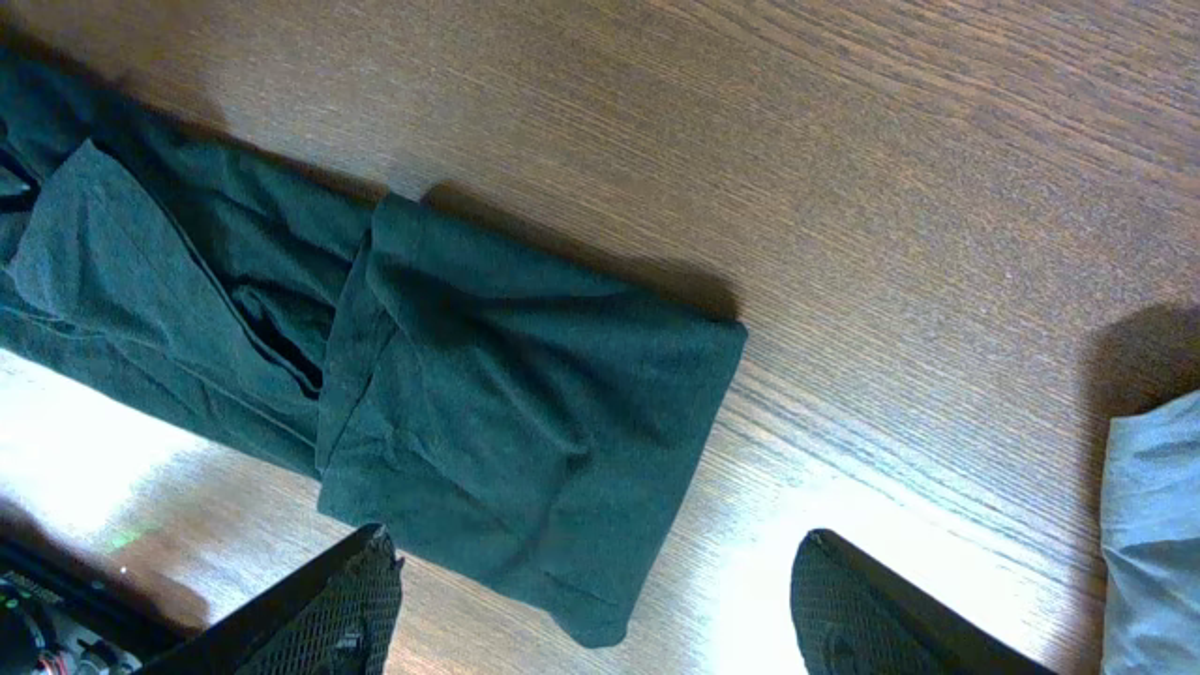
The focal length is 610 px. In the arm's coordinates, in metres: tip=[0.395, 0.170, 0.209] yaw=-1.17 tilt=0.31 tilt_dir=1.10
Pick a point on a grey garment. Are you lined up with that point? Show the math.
Grey garment: pixel (1152, 469)
Going straight down, the gripper lands at: (682, 328)
Error right in the image ≈ 0.195 m
Error up in the image ≈ -0.048 m
Image right, in the arm's axes = (cos(yaw), sin(yaw)) = (cos(-1.17), sin(-1.17)) = (0.390, -0.921)
Image up, in the arm's axes = (-sin(yaw), cos(yaw)) = (0.921, 0.390)
Move = error right · image right + error up · image up = 0.195 · (0.390, -0.921) + (-0.048) · (0.921, 0.390) = (0.032, -0.198) m
Goal = tip + move = (0.395, 0.170) + (0.032, -0.198) = (0.427, -0.028) m
Length of the move = √(0.032² + (-0.198)²) = 0.201 m
Lined up (within 0.02 m)? 0.201 ≥ 0.02, so no
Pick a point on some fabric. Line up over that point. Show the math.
Fabric: pixel (381, 347)
Going straight down, the gripper lands at: (682, 328)
Error right in the image ≈ -0.157 m
Error up in the image ≈ -0.016 m
Image right, in the arm's axes = (cos(yaw), sin(yaw)) = (cos(-1.17), sin(-1.17)) = (0.390, -0.921)
Image up, in the arm's axes = (-sin(yaw), cos(yaw)) = (0.921, 0.390)
Move = error right · image right + error up · image up = -0.157 · (0.390, -0.921) + (-0.016) · (0.921, 0.390) = (-0.076, 0.138) m
Goal = tip + move = (0.395, 0.170) + (-0.076, 0.138) = (0.319, 0.308) m
Length of the move = √((-0.076)² + 0.138²) = 0.158 m
Lined up before moving (within 0.02 m)? 0.158 ≥ 0.02, so no
